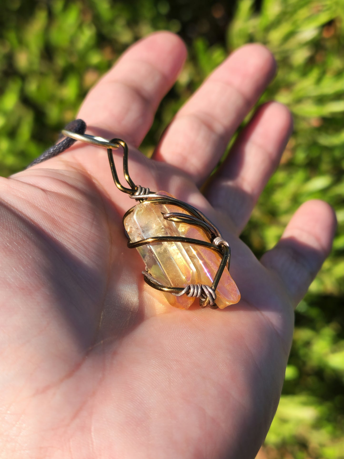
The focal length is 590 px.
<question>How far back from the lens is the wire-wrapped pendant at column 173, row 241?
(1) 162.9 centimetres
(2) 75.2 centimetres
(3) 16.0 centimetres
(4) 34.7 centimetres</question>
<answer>3</answer>
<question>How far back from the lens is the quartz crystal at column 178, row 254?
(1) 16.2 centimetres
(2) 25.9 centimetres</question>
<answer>1</answer>
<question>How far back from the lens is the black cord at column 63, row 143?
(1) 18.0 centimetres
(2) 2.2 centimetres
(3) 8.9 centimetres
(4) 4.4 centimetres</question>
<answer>1</answer>
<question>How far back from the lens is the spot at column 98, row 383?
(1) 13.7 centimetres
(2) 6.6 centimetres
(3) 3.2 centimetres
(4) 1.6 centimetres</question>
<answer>1</answer>
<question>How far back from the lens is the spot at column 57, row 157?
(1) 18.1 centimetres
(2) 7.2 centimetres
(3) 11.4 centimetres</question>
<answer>1</answer>
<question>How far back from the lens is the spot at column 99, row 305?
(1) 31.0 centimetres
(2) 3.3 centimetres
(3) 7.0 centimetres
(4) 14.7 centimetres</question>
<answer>4</answer>
